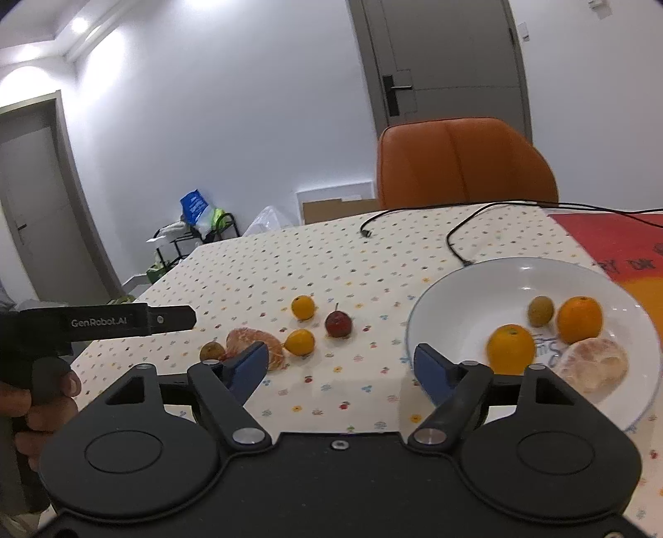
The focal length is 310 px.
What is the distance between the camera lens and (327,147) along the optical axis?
164.9cm

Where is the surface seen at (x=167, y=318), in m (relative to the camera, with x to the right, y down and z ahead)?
(-0.121, 0.031, 0.191)

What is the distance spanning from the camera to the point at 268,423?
212 millimetres

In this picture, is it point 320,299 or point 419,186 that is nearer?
point 320,299

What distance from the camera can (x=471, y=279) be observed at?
271mm

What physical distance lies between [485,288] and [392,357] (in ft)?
0.359

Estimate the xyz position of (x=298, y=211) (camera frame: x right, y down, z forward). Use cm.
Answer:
(-25.9, -38.6, 185.7)

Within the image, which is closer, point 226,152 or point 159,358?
point 159,358

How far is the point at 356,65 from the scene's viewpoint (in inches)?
54.71

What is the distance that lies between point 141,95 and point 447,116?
205.1cm

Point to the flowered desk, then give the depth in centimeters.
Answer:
(290,265), 45.3 centimeters

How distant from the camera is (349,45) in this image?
1333 millimetres

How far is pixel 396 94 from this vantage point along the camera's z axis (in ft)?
4.702

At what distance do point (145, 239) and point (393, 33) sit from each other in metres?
2.340

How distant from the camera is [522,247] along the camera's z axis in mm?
362

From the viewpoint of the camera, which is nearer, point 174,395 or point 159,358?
point 174,395

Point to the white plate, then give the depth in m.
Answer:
(468, 285), 0.268 m

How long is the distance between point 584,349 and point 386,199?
0.466m

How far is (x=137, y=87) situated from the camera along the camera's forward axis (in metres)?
1.561
